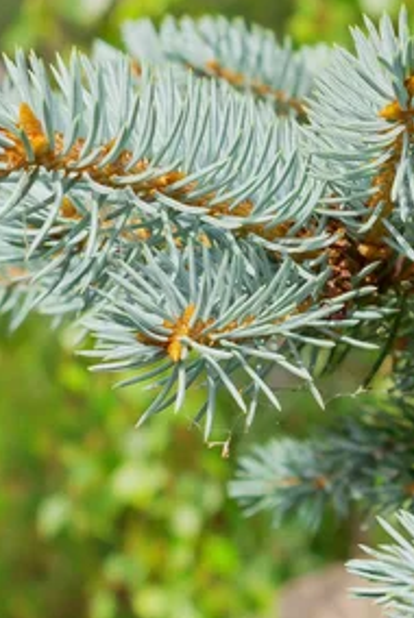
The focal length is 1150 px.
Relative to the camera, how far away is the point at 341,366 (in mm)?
492

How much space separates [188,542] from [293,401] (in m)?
0.27

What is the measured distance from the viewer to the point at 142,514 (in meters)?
1.66

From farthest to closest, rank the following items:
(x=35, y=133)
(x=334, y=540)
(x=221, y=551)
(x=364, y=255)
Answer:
(x=334, y=540)
(x=221, y=551)
(x=364, y=255)
(x=35, y=133)

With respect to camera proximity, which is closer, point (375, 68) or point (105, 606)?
point (375, 68)

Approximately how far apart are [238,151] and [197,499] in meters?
1.21

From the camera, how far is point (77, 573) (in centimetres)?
217

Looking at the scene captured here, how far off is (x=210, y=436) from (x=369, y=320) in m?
0.07

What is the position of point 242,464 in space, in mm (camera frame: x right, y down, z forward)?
(18, 77, 580)

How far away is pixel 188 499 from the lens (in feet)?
5.11

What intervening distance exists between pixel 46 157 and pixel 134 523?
1.37 metres

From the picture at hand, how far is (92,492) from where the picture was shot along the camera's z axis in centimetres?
166

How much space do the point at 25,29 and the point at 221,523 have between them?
74cm

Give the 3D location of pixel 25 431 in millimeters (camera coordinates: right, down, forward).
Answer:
(-338, 227, 2156)

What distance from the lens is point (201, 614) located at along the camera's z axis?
1.57m

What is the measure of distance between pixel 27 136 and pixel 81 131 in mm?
21

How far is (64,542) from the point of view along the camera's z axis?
2.17 metres

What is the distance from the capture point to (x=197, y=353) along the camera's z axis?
0.37m

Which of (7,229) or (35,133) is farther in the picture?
(7,229)

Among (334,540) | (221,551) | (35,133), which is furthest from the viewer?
(334,540)

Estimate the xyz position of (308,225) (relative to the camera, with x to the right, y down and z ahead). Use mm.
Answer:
(35, -29, 402)

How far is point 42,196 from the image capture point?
0.39 m

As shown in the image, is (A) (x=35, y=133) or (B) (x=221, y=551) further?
(B) (x=221, y=551)
